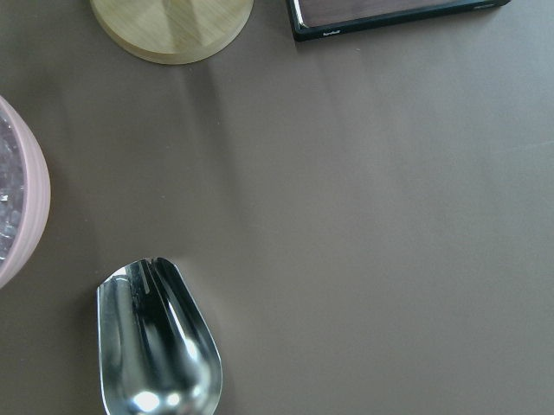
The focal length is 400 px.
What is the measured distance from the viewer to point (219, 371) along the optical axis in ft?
1.06

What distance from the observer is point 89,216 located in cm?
35.9

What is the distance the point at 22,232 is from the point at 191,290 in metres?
0.14

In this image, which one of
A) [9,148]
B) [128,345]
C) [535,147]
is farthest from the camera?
[535,147]

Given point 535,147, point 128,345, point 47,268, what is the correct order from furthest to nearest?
point 535,147, point 47,268, point 128,345

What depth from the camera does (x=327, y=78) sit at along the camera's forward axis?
37.4 cm

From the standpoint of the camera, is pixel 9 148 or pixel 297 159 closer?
pixel 9 148

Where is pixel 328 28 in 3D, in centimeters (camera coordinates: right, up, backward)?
(4.6, 16.2, -36.4)

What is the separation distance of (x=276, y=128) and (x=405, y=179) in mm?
129

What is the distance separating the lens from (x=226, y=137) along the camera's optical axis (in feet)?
1.21

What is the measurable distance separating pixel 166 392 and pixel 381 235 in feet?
0.75

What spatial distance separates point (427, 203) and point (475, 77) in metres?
0.13

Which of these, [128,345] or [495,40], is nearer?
[128,345]

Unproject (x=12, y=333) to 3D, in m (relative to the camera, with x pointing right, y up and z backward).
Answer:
(-0.235, -0.112, -0.352)

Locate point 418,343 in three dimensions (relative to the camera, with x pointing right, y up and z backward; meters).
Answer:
(0.129, -0.126, -0.366)

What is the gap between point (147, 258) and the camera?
0.35 m

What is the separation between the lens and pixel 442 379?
366 millimetres

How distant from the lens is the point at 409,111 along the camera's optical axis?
0.38 metres

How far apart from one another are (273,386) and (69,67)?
34.3 centimetres

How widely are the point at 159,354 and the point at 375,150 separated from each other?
0.855 feet

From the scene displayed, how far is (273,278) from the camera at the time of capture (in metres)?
0.36

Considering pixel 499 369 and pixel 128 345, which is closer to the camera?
pixel 128 345

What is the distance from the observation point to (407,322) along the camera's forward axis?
36.7cm
